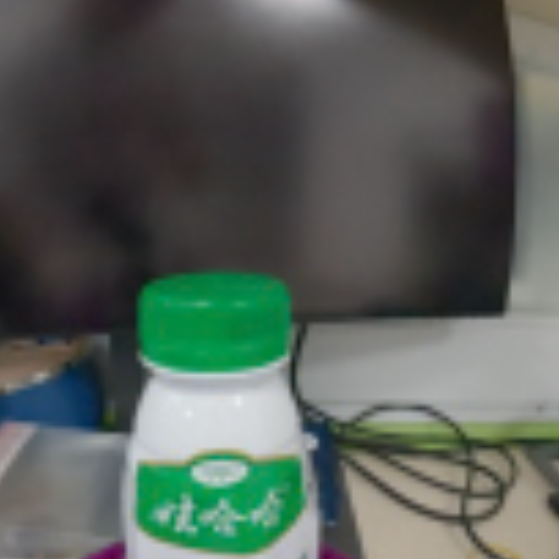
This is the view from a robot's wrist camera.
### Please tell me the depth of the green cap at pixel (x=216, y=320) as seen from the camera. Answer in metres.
roughly 0.092 metres

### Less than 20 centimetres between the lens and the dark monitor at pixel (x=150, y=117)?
no

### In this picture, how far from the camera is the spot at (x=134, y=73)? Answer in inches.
roughly 10.9 inches

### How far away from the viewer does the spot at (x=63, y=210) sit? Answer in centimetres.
roughly 27.7 centimetres

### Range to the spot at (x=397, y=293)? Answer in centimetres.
roughly 36.1 centimetres

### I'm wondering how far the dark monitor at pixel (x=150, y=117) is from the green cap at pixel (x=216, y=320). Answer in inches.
roughly 9.2 inches

